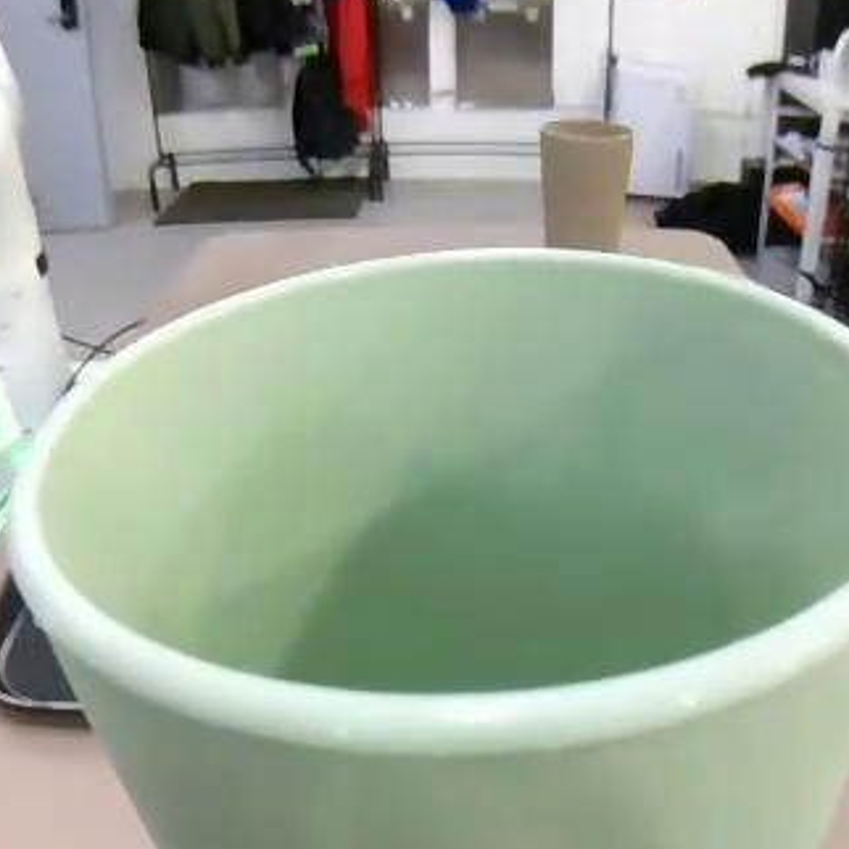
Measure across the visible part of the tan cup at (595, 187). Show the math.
True size ≈ 7.4 cm
Endpoints: (544, 187), (626, 187)
Size in the image = 626 - 544 = 82 px
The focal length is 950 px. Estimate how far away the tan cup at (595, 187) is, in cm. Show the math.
Depth = focal length * true size / size in the image = 950 * 7.4 / 82 = 85.7 cm
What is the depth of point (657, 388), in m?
0.112
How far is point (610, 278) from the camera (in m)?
0.109
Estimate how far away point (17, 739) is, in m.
0.440
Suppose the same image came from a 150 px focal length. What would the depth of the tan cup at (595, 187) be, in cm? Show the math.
Depth = focal length * true size / size in the image = 150 * 7.4 / 82 = 13.5 cm
